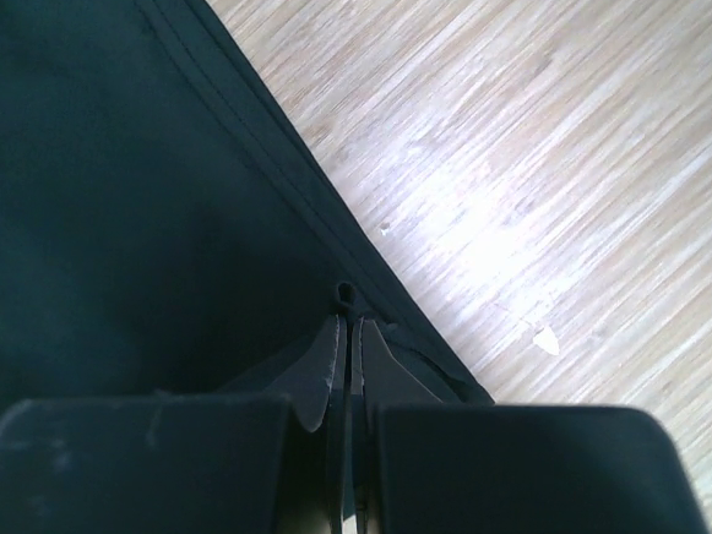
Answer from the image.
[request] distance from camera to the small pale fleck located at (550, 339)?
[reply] 8.5 inches
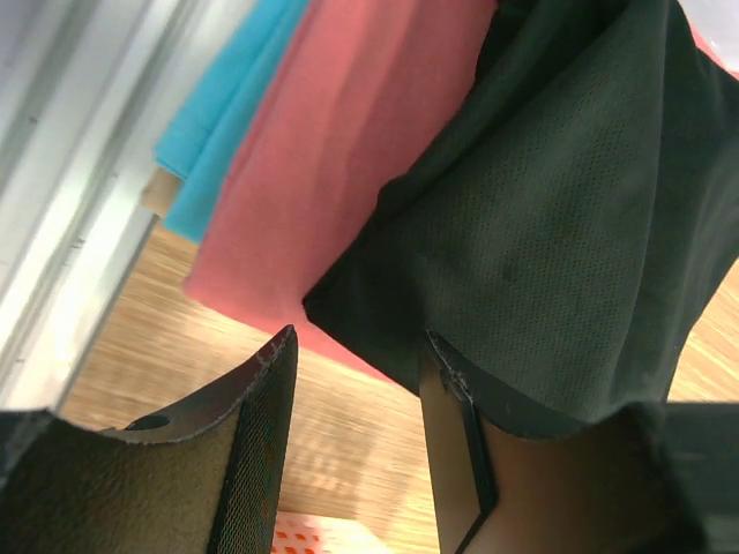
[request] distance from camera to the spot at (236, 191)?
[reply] 5.8 inches
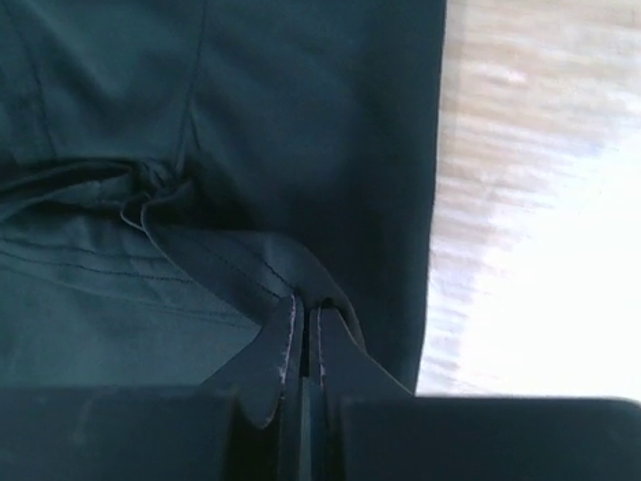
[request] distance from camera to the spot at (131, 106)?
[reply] 8.0 inches
